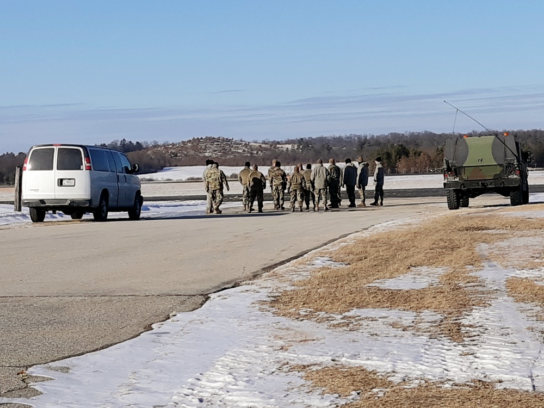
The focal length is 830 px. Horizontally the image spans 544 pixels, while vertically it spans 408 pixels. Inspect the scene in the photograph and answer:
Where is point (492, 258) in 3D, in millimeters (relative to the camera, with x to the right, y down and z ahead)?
(2877, 708, 10836)

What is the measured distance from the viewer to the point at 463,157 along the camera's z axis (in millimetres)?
24750

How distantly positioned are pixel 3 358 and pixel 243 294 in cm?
316

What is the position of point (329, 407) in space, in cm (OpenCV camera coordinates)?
(31, 110, 449)

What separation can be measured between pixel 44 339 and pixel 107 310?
1321mm

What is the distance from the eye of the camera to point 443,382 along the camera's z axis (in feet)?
16.1

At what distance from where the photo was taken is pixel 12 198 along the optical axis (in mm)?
52219

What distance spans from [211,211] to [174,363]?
21912 millimetres

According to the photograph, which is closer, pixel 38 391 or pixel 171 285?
pixel 38 391

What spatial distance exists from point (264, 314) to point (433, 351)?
2057 millimetres

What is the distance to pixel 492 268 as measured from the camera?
9836 mm

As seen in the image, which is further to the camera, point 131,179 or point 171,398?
point 131,179

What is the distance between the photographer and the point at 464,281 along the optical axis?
348 inches

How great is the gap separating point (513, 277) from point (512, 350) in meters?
3.48

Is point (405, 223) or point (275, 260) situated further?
point (405, 223)

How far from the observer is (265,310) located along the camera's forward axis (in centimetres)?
754

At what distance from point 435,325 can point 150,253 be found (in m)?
7.17

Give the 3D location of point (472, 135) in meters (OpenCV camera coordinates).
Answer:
(6.16, -2.11, 25.47)

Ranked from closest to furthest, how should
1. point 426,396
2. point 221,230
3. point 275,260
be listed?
point 426,396 → point 275,260 → point 221,230

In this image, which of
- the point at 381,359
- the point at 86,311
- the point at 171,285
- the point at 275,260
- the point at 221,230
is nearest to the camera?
the point at 381,359

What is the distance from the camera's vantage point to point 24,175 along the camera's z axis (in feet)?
68.4

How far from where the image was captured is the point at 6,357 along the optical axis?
19.4 ft

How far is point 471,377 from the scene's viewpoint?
16.4 ft
